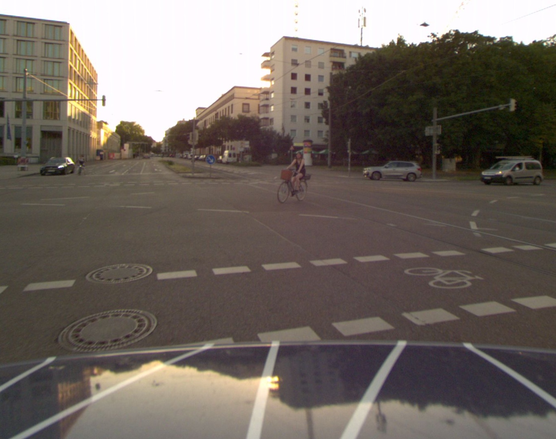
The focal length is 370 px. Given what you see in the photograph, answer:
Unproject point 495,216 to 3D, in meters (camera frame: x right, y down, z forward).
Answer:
(6.42, -0.13, 11.25)

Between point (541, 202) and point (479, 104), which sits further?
point (479, 104)

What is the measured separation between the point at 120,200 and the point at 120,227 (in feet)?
17.3

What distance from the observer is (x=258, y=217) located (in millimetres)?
10028

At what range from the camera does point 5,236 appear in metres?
7.71

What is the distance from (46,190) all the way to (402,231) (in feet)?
51.2

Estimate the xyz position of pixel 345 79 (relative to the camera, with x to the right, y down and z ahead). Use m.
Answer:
(8.13, -16.73, 42.75)

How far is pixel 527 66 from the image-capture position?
3607 cm

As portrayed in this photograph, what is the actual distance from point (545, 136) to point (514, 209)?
31199 millimetres

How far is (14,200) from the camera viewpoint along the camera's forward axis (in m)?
13.3

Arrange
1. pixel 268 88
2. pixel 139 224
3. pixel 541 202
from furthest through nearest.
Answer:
pixel 268 88 > pixel 541 202 > pixel 139 224

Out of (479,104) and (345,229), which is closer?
(345,229)

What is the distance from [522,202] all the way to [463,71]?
25.8 m

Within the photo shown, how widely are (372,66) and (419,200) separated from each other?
29.1 meters

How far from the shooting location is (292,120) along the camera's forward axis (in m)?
70.6

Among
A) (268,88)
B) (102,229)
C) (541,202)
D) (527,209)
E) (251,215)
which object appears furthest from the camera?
(268,88)

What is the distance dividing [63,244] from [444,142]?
37.3 meters

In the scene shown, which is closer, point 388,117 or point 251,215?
point 251,215

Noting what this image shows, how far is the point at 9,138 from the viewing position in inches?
2005

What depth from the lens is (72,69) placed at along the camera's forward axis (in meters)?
59.8

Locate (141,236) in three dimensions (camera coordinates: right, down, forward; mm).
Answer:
(-2771, 319, 7700)

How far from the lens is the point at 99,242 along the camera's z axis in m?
7.23

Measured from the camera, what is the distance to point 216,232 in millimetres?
8134
